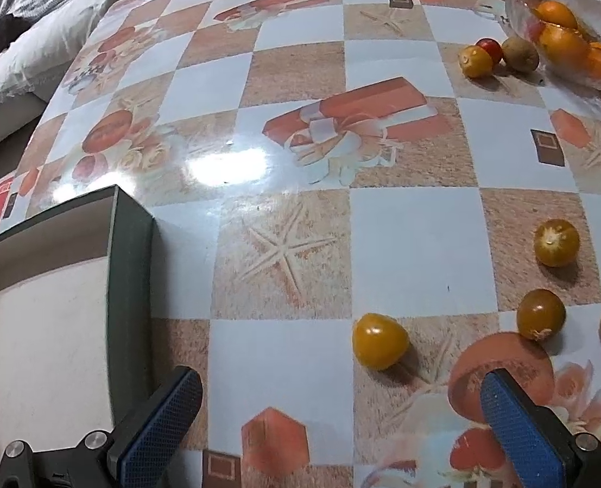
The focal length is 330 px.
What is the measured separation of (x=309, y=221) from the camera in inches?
6.31

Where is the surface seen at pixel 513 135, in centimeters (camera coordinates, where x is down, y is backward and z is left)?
(-6.6, -15.8, -12.0)

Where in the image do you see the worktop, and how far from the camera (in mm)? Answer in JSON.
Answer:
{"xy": [412, 239], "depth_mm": 148}

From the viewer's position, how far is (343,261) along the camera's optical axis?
0.150m

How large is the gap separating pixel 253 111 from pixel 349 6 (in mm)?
140

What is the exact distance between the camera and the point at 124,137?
0.699 feet

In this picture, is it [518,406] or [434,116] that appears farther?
[434,116]

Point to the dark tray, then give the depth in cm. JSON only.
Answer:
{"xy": [130, 249], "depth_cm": 15.1}

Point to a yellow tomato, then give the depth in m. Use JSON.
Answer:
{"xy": [379, 340], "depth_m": 0.118}

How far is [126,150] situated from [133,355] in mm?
144

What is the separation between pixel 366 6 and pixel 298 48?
80mm

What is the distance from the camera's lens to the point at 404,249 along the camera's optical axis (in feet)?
0.481

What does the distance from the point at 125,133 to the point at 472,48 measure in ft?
0.799

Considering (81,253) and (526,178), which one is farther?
(81,253)

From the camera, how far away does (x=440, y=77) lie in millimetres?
182

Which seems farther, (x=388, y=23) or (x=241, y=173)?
(x=388, y=23)

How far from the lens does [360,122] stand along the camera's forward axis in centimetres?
17.7

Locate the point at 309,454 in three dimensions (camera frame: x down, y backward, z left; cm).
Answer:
(8.8, -12.2, -0.2)

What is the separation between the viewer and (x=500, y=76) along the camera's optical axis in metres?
0.176

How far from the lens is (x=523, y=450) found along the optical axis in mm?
61
